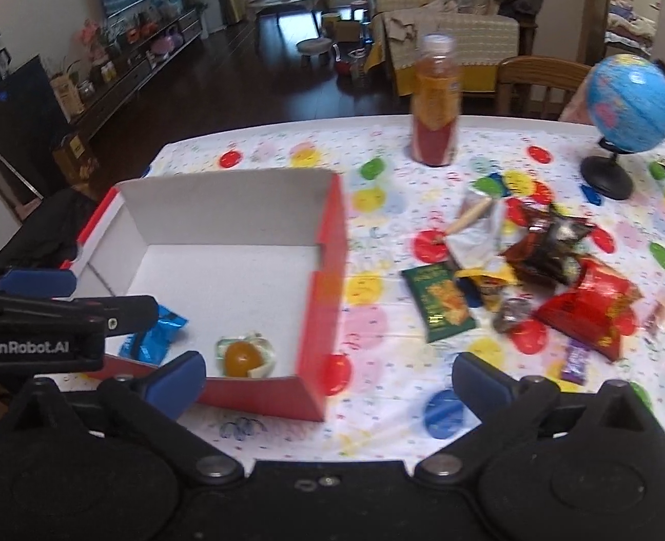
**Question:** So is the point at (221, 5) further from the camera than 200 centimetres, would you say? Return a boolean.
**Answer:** True

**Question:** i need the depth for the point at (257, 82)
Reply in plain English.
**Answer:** 255 centimetres.

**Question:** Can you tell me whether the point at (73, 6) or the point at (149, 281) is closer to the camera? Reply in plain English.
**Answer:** The point at (149, 281) is nearer the lens.

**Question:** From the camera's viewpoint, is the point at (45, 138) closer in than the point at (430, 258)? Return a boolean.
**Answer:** False

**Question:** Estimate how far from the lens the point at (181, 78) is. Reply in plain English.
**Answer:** Estimated at 289 centimetres.

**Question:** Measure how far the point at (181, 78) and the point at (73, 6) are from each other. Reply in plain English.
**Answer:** About 125 centimetres, straight-line.

